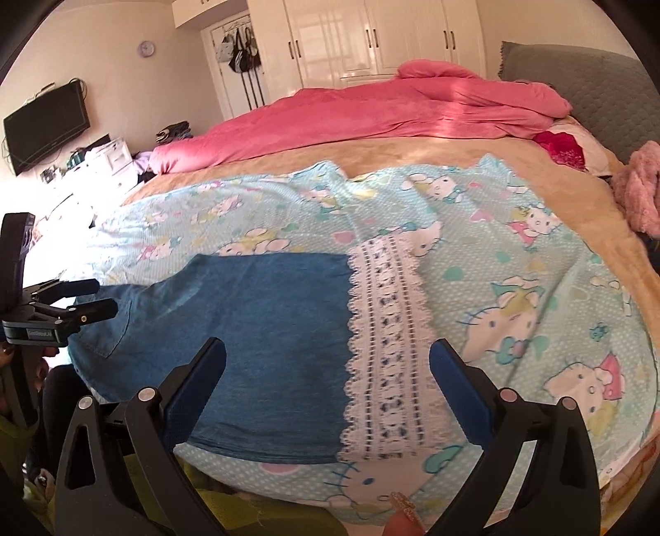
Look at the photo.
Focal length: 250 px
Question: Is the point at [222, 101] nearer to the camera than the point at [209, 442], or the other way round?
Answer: point at [209, 442]

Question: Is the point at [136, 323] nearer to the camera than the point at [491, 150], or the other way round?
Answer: point at [136, 323]

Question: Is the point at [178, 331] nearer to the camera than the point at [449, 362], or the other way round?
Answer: point at [449, 362]

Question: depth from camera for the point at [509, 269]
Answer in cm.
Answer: 23.3

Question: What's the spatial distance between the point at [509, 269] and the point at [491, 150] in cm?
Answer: 54.5

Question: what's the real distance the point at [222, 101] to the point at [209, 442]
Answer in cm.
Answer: 394.4

